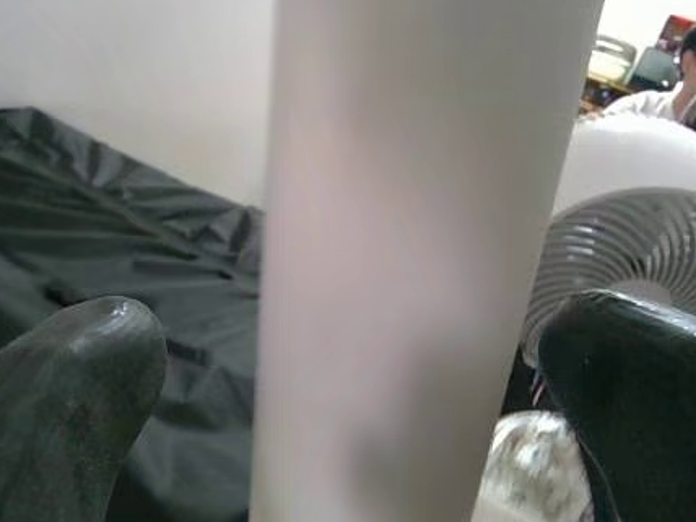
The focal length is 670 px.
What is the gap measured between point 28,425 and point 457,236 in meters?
0.060

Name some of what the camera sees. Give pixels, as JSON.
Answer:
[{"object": "fan", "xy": [657, 247]}]

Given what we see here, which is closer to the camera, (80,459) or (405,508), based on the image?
(80,459)

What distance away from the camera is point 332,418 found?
0.310 ft

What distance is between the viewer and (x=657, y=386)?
0.260 feet

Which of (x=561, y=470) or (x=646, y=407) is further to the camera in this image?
(x=561, y=470)

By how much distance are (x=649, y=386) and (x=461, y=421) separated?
27 millimetres

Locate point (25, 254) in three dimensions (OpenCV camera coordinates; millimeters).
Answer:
(-277, -6, 550)

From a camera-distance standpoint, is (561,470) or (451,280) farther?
(561,470)

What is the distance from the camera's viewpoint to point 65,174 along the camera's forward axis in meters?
0.741

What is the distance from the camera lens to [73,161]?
0.764 meters

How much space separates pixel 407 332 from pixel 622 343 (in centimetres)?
2.7

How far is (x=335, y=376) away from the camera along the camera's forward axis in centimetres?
9.3

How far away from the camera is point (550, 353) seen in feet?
0.324

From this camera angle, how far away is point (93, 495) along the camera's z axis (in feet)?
0.245

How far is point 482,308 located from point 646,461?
0.028 meters

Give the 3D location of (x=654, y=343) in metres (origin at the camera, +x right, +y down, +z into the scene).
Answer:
(0.037, 0.010, 0.083)

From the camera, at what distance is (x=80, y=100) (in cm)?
81.3
